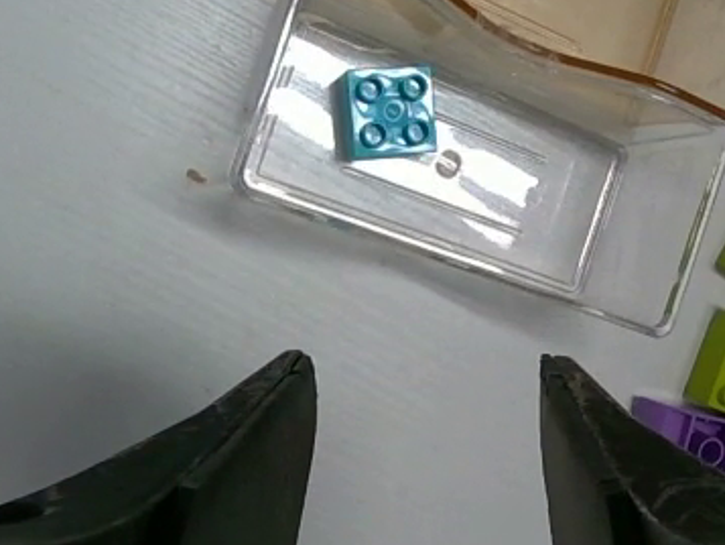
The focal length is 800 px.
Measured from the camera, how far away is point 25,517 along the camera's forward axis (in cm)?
7.7

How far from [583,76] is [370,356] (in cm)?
13.4

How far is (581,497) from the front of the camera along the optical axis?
95mm

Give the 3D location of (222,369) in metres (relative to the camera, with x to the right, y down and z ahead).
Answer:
(-0.052, 0.036, 0.308)

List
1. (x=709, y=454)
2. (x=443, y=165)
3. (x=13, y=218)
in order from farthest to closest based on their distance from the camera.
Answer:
(x=709, y=454)
(x=443, y=165)
(x=13, y=218)

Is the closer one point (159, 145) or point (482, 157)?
point (159, 145)

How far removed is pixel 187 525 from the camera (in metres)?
0.081

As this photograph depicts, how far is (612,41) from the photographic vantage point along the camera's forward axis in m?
0.330

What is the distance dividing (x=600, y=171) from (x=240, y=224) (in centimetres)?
15.1

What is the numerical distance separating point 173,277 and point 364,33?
116 mm

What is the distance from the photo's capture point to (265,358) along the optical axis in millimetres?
311

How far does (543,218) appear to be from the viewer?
1.082 feet

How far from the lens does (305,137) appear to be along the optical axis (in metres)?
0.307

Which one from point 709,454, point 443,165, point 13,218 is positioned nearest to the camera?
point 13,218

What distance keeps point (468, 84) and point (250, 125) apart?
0.286 ft

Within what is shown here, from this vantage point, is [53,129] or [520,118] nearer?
[53,129]

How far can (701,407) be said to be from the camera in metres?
0.350

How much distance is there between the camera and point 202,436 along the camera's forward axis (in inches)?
4.04

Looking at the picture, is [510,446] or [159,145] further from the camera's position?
[510,446]

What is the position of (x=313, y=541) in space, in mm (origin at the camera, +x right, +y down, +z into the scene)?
(-19, 107, 320)

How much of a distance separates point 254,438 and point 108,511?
0.030 m

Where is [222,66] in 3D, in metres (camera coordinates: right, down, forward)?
(-0.050, -0.075, 0.299)

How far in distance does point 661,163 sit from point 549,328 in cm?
8.2
